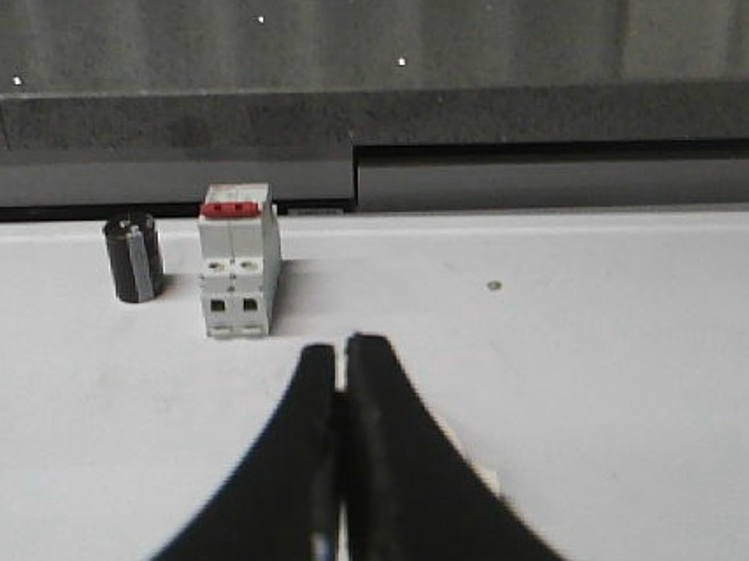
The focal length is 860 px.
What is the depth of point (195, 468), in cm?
39.7
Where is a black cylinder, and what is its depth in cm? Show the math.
Location: (132, 239)
Endpoints: (126, 214), (143, 300)
Apparent size = sqrt((143 - 126)**2 + (300 - 214)**2) = 88 px
Actual size ~ 5.2 cm
Depth = focal length * actual size / apparent size = 860 * 5.2 / 88 = 50.8 cm
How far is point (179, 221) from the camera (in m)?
0.602
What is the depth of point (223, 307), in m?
0.470
